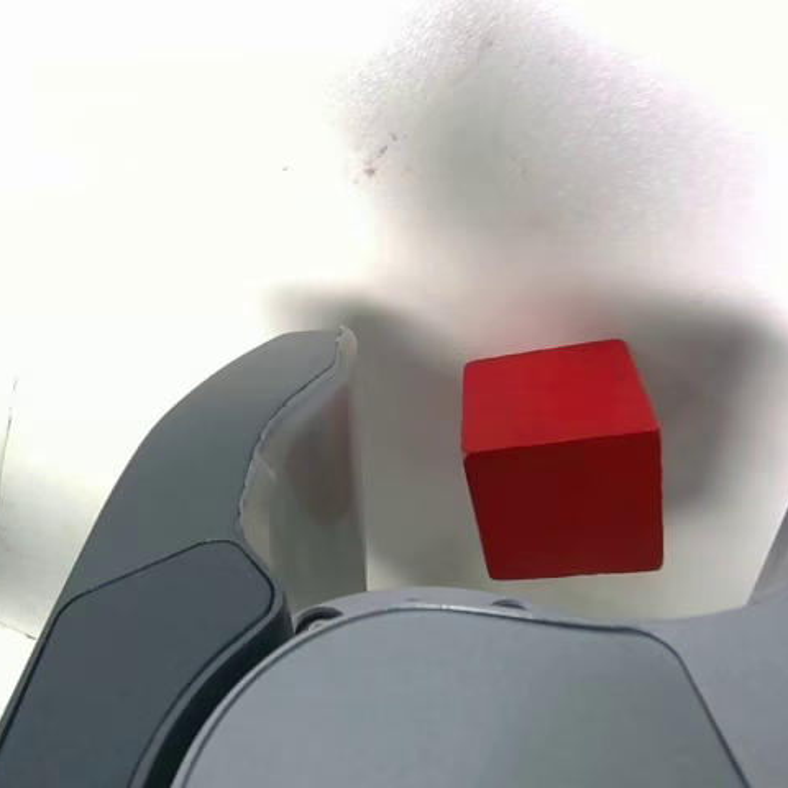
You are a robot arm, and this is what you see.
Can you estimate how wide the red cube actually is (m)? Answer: 0.037
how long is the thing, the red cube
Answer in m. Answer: 0.054
